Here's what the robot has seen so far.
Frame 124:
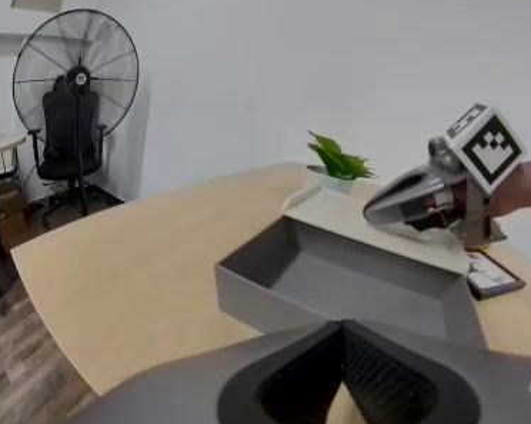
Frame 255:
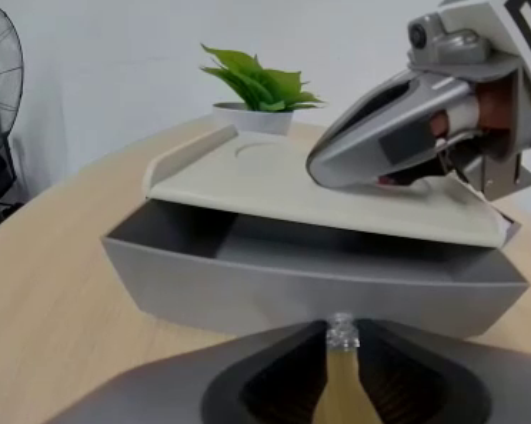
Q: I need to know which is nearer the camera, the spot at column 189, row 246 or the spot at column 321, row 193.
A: the spot at column 321, row 193
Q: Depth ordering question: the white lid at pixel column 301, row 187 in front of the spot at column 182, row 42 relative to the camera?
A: yes
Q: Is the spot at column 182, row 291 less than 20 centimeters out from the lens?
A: yes
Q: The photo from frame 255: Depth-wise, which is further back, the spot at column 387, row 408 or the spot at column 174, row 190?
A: the spot at column 174, row 190
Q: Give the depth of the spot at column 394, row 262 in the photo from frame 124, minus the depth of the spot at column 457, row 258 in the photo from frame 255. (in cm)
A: 9.2 centimeters
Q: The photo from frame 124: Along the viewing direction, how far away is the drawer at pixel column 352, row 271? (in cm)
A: 25.3 centimeters
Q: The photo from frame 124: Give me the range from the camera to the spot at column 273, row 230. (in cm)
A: 25.1 centimeters
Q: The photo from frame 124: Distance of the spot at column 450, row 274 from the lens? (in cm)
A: 18.2 centimeters
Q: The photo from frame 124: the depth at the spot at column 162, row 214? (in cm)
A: 36.8 centimeters
